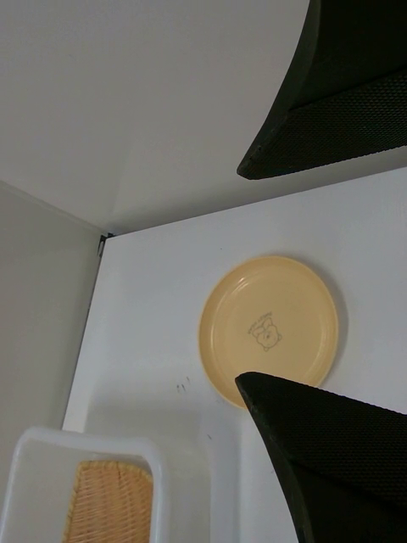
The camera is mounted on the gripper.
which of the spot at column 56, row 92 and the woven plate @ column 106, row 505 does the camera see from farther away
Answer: The woven plate @ column 106, row 505
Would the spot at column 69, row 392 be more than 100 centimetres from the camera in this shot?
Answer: Nope
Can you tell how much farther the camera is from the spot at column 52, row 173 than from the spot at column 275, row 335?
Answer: 14.2 centimetres
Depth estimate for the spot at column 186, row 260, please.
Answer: 57.9 centimetres
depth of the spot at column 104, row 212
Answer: 70.3 centimetres
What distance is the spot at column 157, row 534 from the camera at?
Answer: 30.5 centimetres
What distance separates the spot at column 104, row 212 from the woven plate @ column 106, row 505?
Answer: 51.3 centimetres
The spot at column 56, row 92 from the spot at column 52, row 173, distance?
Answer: 20.1 centimetres
